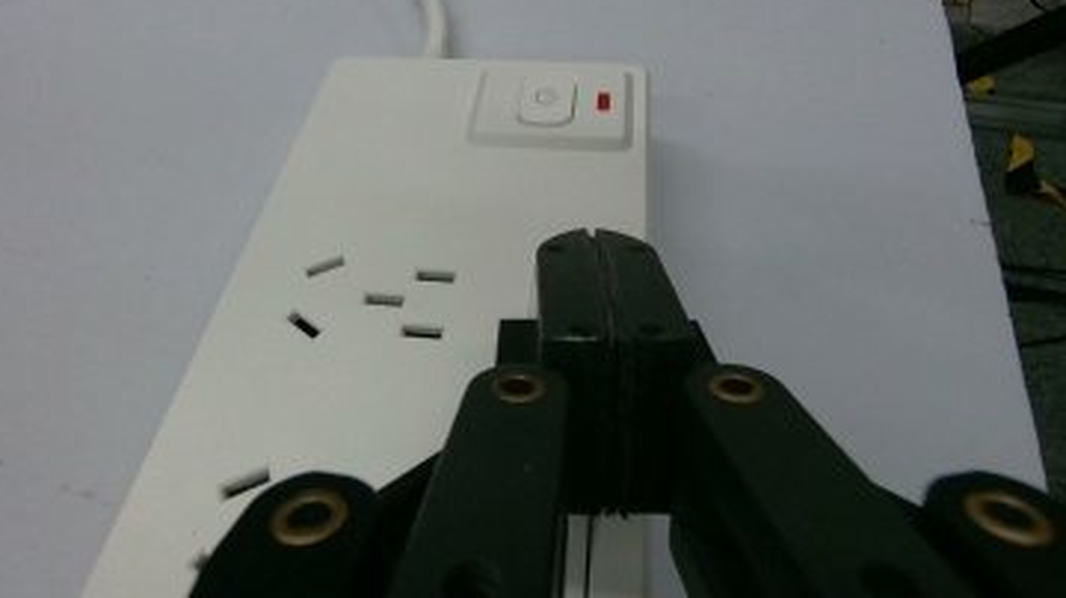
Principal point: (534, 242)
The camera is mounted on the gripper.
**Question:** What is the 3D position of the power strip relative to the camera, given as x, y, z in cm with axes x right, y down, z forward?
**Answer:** (-1.6, -1.9, 14.7)

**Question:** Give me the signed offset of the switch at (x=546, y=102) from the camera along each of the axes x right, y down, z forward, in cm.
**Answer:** (0.3, -3.4, 15.5)

